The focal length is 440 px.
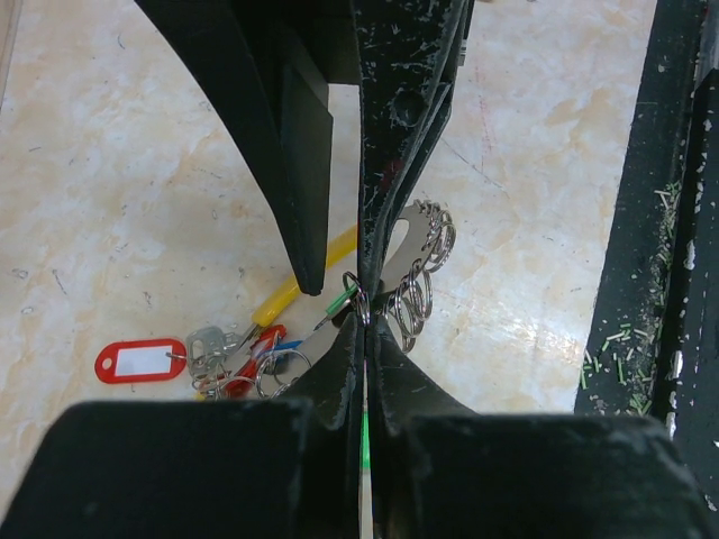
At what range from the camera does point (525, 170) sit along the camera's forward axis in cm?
26.5

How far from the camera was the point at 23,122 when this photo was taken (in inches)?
11.67

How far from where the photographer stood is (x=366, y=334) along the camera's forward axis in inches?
4.96

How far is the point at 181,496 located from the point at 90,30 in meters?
0.408

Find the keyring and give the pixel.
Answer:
[413, 273]

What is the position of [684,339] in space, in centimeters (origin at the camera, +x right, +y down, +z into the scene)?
(16.2, 3.5, 22.0)

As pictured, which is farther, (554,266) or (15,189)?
(15,189)

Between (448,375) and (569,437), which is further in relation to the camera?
(448,375)

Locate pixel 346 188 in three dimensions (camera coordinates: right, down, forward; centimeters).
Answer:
(-1.1, -5.0, 26.6)

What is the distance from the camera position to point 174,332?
0.771 feet

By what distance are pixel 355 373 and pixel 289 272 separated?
0.516 feet

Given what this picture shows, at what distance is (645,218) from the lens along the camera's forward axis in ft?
0.878

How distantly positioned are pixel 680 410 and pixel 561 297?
7.5 centimetres

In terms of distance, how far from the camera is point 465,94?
0.948 ft

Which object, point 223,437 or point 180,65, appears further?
point 180,65

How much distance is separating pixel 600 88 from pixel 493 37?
0.081 metres

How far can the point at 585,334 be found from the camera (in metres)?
0.225

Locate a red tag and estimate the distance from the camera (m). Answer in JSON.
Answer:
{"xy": [139, 359], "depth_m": 0.229}

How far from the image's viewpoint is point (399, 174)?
11.6cm
